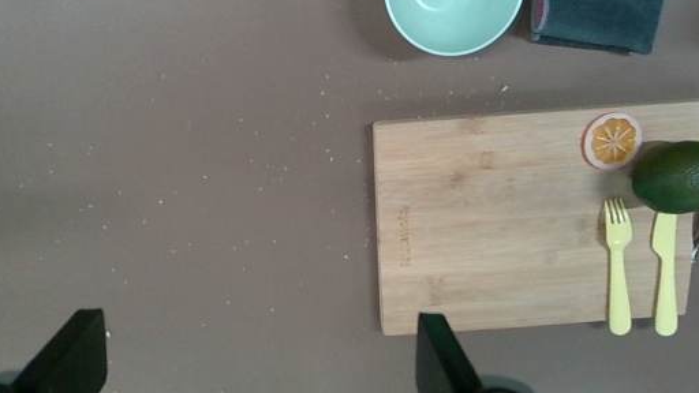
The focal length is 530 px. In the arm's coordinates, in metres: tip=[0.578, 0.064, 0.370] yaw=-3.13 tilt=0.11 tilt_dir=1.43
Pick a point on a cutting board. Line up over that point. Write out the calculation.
Cutting board: pixel (490, 223)
Spot straight below the gripper: (292, 111)
Gap right in the picture ≈ 0.201 m
Gap up in the picture ≈ -0.114 m
Picture right, in the arm's axes = (cos(yaw), sin(yaw)) = (cos(-3.13), sin(-3.13)) = (-1.000, -0.012)
Picture up, in the arm's axes = (-sin(yaw), cos(yaw)) = (0.012, -1.000)
Move = gap right · picture right + gap up · picture up = 0.201 · (-1.000, -0.012) + (-0.114) · (0.012, -1.000) = (-0.202, 0.112) m
Target = tip + move = (0.578, 0.064) + (-0.202, 0.112) = (0.376, 0.176) m
Distance to move = √((-0.202)² + 0.112²) = 0.231 m
Lined up before the move (within 0.02 m)? 0.231 ≥ 0.02, so no
